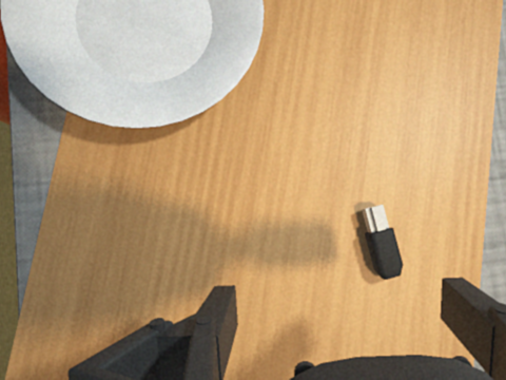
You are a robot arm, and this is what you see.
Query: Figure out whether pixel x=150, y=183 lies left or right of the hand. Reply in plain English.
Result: To grasp pixel x=150, y=183, the jaws have to slide left.
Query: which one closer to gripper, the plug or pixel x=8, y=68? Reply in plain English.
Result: Between the plug and pixel x=8, y=68, my fingertips are closest to the plug.
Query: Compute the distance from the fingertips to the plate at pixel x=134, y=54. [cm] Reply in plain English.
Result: From the end effector fingertips to the plate it is 18.4 cm.
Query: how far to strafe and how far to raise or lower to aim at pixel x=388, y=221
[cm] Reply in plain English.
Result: To aim the arm at pixel x=388, y=221, jog it 4.3 cm right and 1.4 cm up.
